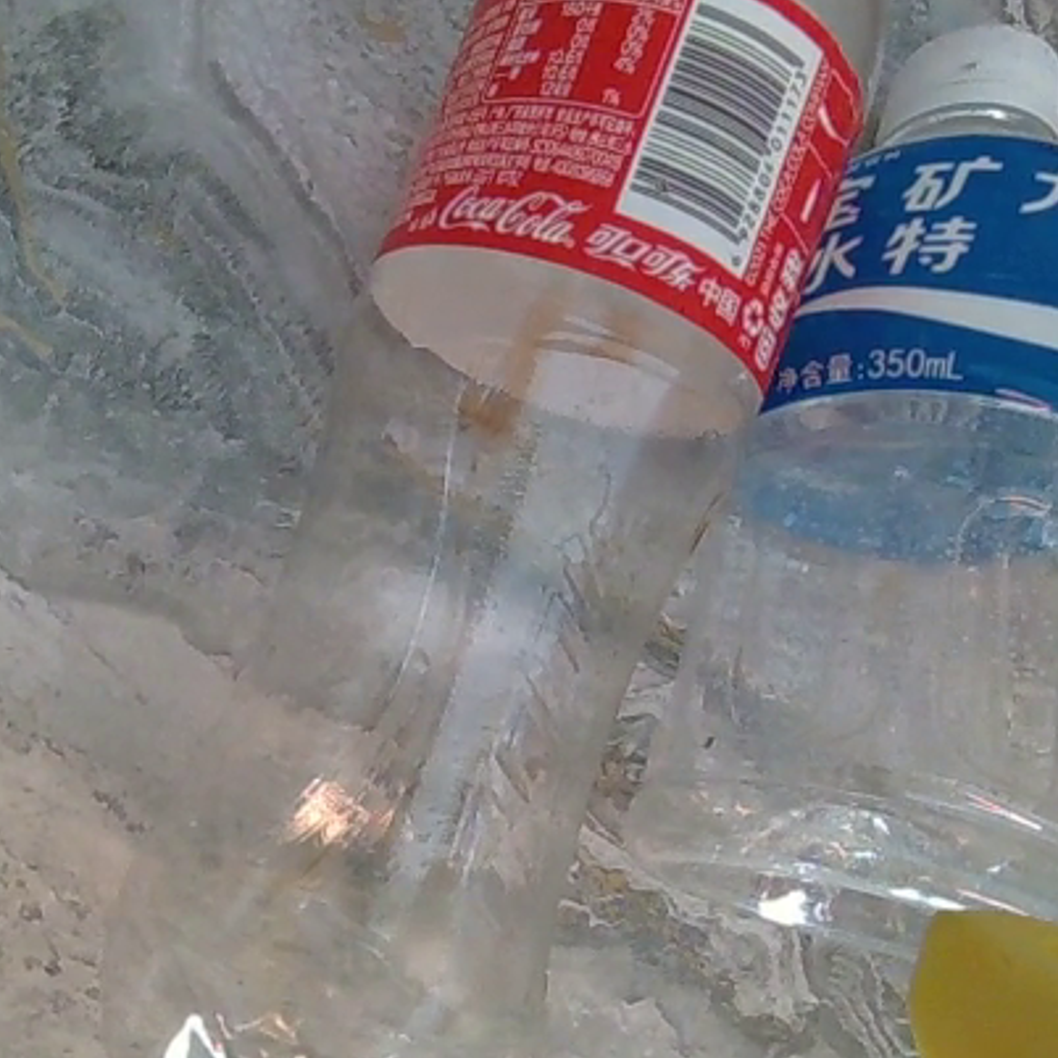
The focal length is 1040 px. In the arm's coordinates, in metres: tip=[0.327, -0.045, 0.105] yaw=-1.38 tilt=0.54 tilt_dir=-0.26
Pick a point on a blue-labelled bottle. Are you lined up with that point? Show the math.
Blue-labelled bottle: at (901, 738)
Spot straight below the gripper: (277, 803)
Error right in the picture ≈ 0.072 m
Error up in the picture ≈ 0.017 m
Picture right, in the arm's axes = (cos(yaw), sin(yaw)) = (cos(-1.38), sin(-1.38)) = (0.190, -0.982)
Picture up, in the arm's axes = (-sin(yaw), cos(yaw)) = (0.982, 0.190)
Move = error right · picture right + error up · picture up = 0.072 · (0.190, -0.982) + 0.017 · (0.982, 0.190) = (0.030, -0.067) m
Target = tip + move = (0.327, -0.045) + (0.030, -0.067) = (0.357, -0.112) m
Length of the move = √(0.030² + (-0.067)²) = 0.073 m
Lined up (within 0.02 m)? 0.073 ≥ 0.02, so no
